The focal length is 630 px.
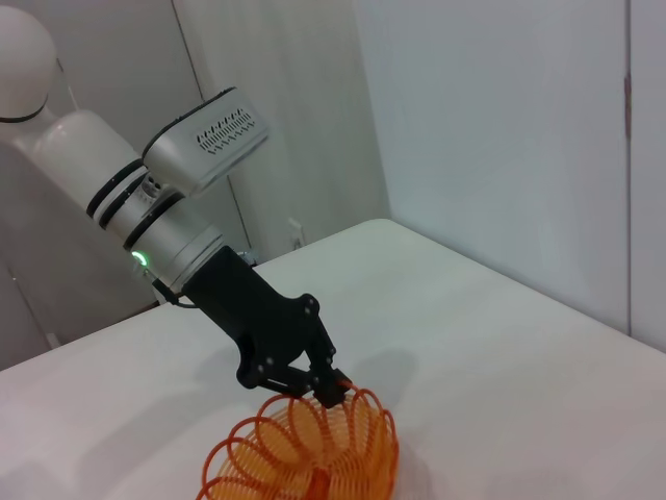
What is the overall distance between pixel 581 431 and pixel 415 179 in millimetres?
408

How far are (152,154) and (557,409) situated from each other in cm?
36.7

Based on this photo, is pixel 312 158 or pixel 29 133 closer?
pixel 29 133

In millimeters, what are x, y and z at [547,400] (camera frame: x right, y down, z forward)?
(171, 123, 524)

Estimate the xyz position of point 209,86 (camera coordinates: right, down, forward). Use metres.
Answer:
(-0.386, -0.489, 1.878)

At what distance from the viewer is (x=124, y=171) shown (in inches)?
16.17

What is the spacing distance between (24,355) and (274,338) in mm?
1813

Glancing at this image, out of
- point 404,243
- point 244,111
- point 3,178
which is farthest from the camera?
point 3,178

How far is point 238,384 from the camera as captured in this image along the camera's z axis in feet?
2.031

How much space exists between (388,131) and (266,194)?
1024mm

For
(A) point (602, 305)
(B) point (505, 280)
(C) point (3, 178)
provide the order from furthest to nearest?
(C) point (3, 178) > (B) point (505, 280) > (A) point (602, 305)

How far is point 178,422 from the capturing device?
0.583m

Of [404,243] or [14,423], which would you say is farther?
[404,243]

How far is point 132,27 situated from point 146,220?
59.56 inches

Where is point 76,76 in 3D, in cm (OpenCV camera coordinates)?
(-71.0, -47.3, 171.6)

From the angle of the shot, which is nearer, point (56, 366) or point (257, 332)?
point (257, 332)

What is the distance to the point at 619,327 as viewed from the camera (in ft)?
1.933

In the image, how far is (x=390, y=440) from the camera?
1.507ft

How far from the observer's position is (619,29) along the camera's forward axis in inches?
18.36

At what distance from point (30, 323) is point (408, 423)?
172.1 cm

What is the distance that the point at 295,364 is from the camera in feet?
2.074

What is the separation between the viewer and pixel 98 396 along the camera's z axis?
25.41 inches

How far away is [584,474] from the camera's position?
1.478ft
